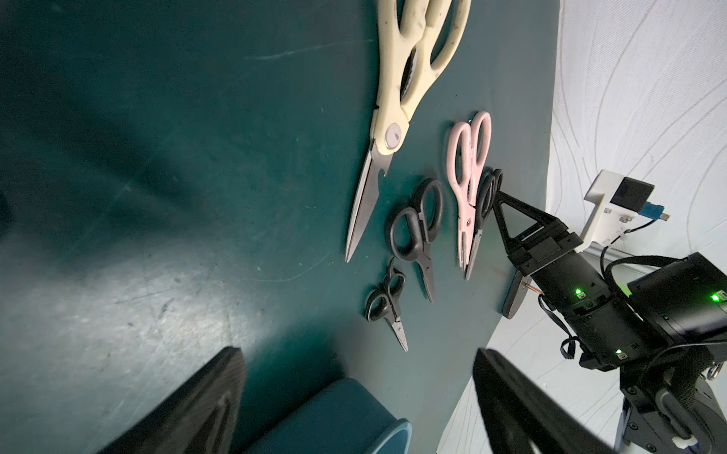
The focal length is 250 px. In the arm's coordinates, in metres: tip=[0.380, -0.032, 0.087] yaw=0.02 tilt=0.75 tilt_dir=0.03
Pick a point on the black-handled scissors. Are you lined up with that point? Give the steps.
Black-handled scissors: pixel (422, 227)
Where the gripper would land if lowered straight down: (269, 270)
Gap right in the image ≈ 0.138 m
Gap up in the image ≈ -0.021 m, ignoring height (the point only appears above the landing spot because of the viewpoint)
Image right, in the arm's axes = (cos(yaw), sin(yaw)) = (cos(0.02), sin(0.02)) = (1.000, 0.020)
Image up, in the arm's axes = (-sin(yaw), cos(yaw)) = (-0.020, 1.000)
Move = gap right × image right + gap up × image up = 0.138 × (1.000, 0.020) + (-0.021) × (-0.020, 1.000) = (0.138, -0.018) m
Goal = tip + move = (0.380, -0.032) + (0.138, -0.018) = (0.518, -0.050) m
Length of the move = √(0.138² + (-0.018)²) = 0.139 m
Lined up (within 0.02 m)? 0.139 ≥ 0.02, so no
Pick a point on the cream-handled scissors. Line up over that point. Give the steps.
Cream-handled scissors: pixel (407, 41)
Where the gripper would land if lowered straight down: (269, 270)
Gap right in the image ≈ 0.095 m
Gap up in the image ≈ 0.108 m
Image right, in the arm's axes = (cos(yaw), sin(yaw)) = (cos(0.02), sin(0.02)) = (1.000, 0.020)
Image up, in the arm's axes = (-sin(yaw), cos(yaw)) = (-0.020, 1.000)
Move = gap right × image right + gap up × image up = 0.095 × (1.000, 0.020) + 0.108 × (-0.020, 1.000) = (0.093, 0.110) m
Goal = tip + move = (0.380, -0.032) + (0.093, 0.110) = (0.473, 0.078) m
Length of the move = √(0.093² + 0.110²) = 0.144 m
Lined up to begin with (within 0.02 m)? 0.144 ≥ 0.02, so no
